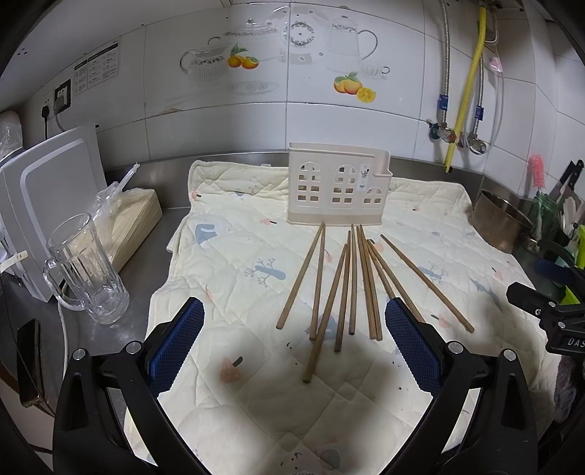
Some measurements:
The spot at column 465, row 175 — depth? Round it.
Maybe 52 cm.
Is it the spot at column 146, row 129 or the spot at column 417, row 311 that's farther from the camera?
My answer is the spot at column 146, row 129.
Could you check which is nearer to the camera, the spot at column 408, row 193 or the spot at column 198, row 161?
The spot at column 198, row 161 is nearer.
At what distance from the camera does the spot at column 357, row 86 appear? Round it.
40 cm from the camera.
What depth would a depth sensor at the camera report for the spot at column 294, row 84? Round it.
I'd say 39 cm.
